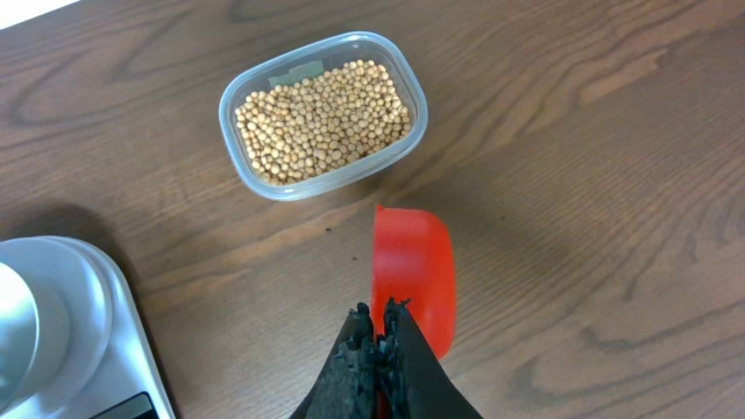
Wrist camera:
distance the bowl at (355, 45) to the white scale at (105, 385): 34 centimeters
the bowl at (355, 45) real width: 16 centimeters
